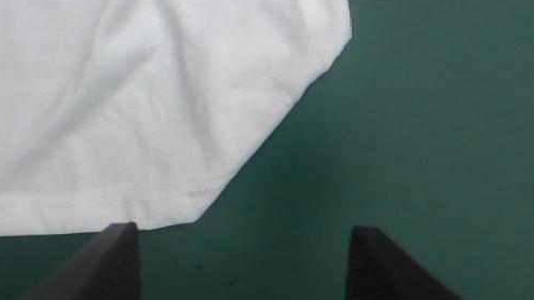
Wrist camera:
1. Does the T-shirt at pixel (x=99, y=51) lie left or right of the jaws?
Left
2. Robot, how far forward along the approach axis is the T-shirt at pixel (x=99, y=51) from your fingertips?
7.0 inches
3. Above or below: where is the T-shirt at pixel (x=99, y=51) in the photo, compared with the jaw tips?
Above
